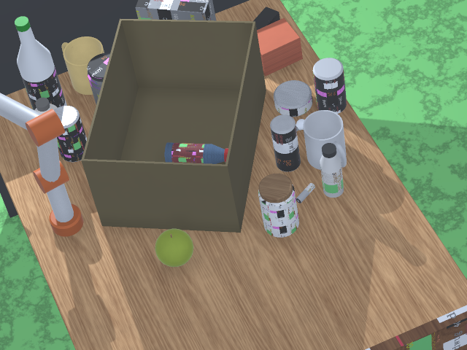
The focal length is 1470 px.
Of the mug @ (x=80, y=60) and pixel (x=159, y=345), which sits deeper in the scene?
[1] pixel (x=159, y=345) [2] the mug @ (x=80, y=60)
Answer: [2]
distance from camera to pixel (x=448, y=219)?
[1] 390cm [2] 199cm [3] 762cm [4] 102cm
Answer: [1]
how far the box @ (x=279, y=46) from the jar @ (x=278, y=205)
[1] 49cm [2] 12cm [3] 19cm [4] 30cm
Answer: [1]
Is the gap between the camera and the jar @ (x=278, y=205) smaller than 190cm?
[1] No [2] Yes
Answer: [1]
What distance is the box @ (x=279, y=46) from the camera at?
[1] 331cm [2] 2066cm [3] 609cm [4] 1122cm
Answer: [1]
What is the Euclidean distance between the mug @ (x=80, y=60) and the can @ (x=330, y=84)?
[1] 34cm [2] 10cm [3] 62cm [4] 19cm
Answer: [3]
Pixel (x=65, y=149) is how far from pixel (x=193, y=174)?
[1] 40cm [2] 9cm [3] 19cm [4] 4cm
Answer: [1]
